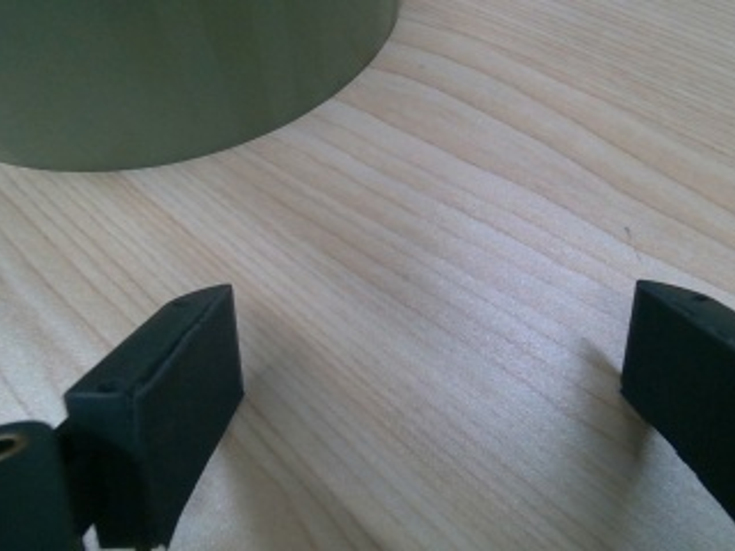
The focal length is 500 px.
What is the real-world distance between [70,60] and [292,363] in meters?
0.07

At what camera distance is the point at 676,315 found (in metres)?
0.07

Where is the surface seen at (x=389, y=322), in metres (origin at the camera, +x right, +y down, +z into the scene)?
(0.005, 0.010, 0.108)

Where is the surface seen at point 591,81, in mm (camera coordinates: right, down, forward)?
(65, -56, 141)

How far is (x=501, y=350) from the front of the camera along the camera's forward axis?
0.10 metres

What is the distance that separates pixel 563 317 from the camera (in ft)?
0.35

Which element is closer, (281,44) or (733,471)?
(733,471)

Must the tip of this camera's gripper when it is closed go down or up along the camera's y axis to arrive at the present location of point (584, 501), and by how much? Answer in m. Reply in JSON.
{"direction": "down", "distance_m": 0.035}

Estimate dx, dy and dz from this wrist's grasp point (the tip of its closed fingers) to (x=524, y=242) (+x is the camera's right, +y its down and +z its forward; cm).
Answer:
(2.3, -1.4, 0.4)

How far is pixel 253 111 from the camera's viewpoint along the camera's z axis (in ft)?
0.42

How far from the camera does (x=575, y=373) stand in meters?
0.10

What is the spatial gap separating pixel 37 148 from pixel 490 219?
11.1 cm

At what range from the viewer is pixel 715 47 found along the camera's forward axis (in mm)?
147

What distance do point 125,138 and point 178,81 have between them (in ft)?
0.07

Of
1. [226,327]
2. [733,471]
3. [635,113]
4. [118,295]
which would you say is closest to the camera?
[733,471]

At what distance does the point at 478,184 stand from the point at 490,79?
0.04 meters

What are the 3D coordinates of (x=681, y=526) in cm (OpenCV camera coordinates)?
(5.6, 4.5, 8.6)

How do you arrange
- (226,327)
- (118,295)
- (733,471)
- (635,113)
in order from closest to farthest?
(733,471), (226,327), (118,295), (635,113)

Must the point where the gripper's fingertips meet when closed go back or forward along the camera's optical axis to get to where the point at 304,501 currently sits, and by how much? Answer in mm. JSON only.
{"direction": "back", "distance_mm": 20}

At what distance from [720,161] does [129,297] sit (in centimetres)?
15.0

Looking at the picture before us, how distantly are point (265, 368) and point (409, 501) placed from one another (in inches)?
1.52

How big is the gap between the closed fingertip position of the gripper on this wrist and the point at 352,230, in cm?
2.6

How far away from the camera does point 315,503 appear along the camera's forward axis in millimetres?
91

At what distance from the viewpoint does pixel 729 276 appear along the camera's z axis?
10.9cm

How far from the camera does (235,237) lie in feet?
0.39

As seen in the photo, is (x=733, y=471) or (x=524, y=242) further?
(x=524, y=242)

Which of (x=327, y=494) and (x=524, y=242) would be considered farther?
(x=524, y=242)
